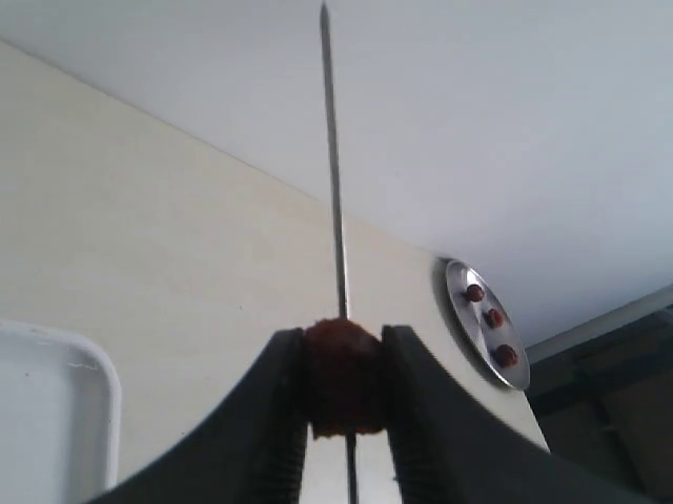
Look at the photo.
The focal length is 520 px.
Does point (292, 155) lie beyond 25 cm of the camera? (yes/no) Yes.
Please report the distance between the lens and the disc @ (463, 310). Reply in plain English. Somewhere near 75.2 cm.
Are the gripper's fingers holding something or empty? Holding something
Looking at this photo, what's the depth of point (68, 488)? Reply in plain English. Depth: 23.7 cm.
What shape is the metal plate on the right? Round
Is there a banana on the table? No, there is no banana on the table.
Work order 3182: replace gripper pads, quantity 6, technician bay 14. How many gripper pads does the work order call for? The work order calls for 6 gripper pads.
Is it more than 83 cm from the camera to point (566, 383)? (yes/no) Yes.
